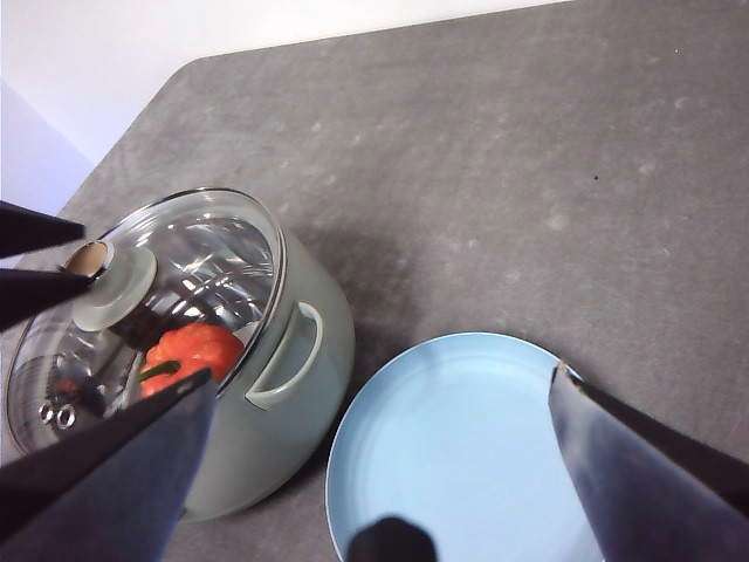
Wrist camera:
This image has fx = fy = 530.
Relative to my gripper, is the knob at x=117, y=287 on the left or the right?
left

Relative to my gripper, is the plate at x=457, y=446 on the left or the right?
right

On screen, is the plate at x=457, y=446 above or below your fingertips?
Below

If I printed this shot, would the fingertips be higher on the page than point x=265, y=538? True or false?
True

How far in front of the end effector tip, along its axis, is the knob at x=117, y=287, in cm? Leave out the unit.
20.8

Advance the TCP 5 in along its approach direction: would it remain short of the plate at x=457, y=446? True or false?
True

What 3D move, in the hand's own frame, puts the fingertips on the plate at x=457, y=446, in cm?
right by 5.4, down by 18.0, forward by 19.8

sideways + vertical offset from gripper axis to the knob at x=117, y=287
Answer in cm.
left by 17.4, down by 5.8

